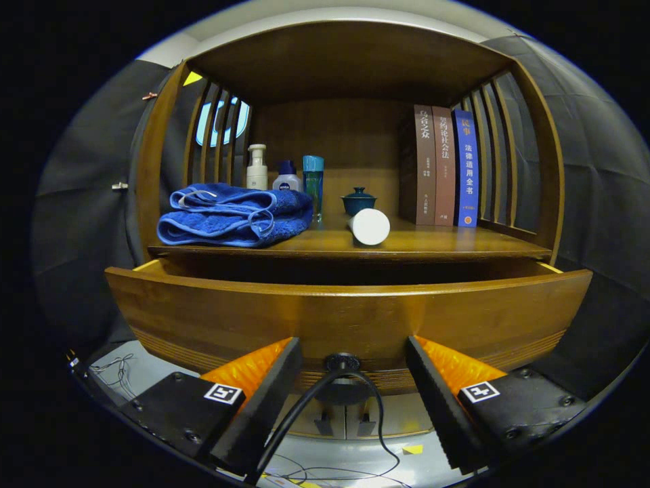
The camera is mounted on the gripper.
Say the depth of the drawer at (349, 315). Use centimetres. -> 13.6
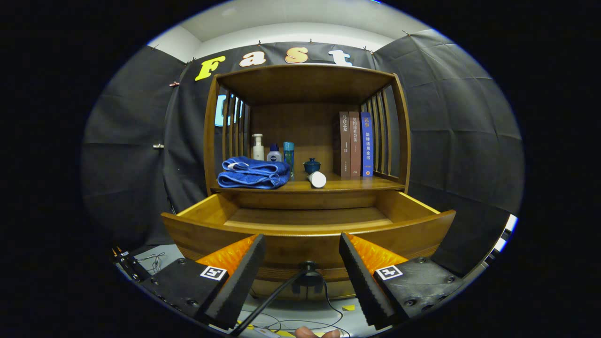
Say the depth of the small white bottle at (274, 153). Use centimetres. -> 58.1
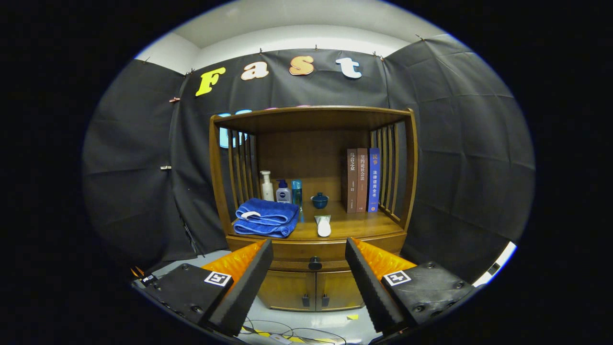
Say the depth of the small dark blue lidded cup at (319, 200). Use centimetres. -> 61.0
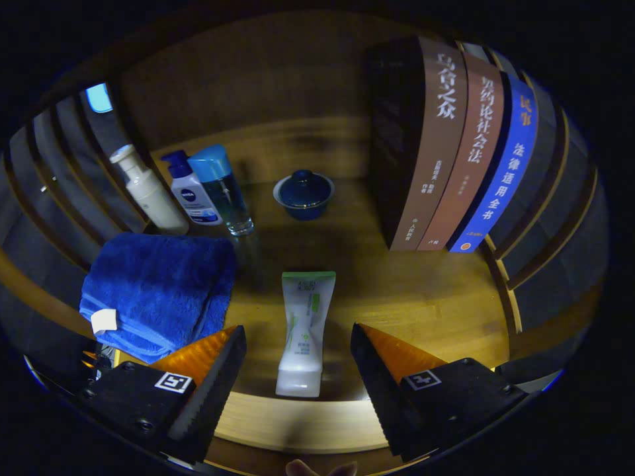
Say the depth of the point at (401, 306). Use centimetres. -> 20.3
